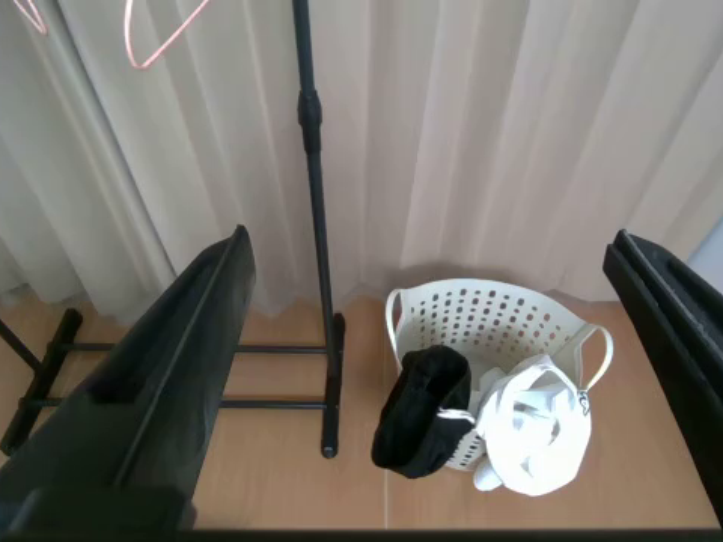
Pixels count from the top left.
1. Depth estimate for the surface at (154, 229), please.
about 120.5 cm
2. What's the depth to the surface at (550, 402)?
about 89.5 cm
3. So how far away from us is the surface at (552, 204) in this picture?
about 117.6 cm
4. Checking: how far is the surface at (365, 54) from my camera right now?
about 93.2 cm
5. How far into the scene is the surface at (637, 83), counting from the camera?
about 91.4 cm
